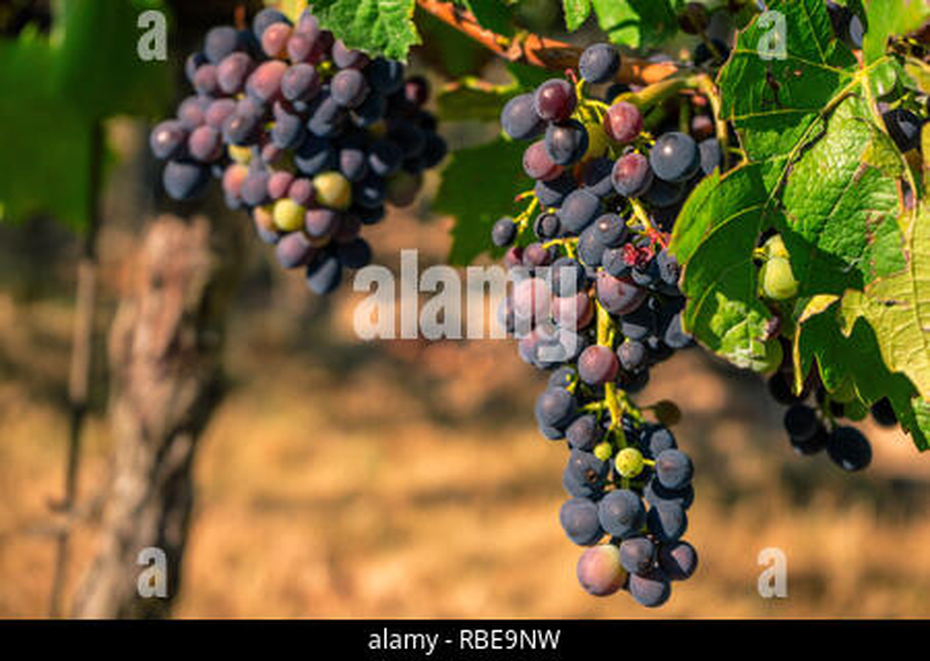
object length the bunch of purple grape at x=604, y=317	191 mm.
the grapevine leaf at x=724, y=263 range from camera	436 mm.
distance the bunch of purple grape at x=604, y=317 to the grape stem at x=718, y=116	79 mm.
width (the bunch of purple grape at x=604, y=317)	62 mm.
